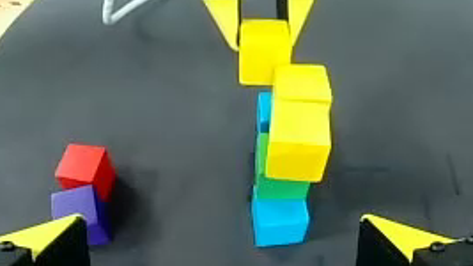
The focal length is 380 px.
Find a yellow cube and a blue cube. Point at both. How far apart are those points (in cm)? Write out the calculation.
Yellow cube: pixel (266, 39), depth ≈ 22.8 cm
Blue cube: pixel (279, 219), depth ≈ 20.9 cm
Difference across the image ≈ 10.6 cm
Depth difference = 22.8 − 20.9 = 1.9 cm
Distance = √(difference across the image² + depth difference²) = √(10.6² + 1.9²) = 10.8 cm
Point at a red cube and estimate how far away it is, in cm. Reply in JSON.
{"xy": [85, 165], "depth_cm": 23.6}
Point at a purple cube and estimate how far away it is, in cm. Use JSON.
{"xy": [77, 201], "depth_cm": 21.4}
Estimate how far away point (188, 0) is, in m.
0.457
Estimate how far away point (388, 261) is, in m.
0.084
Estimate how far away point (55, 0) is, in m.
0.475
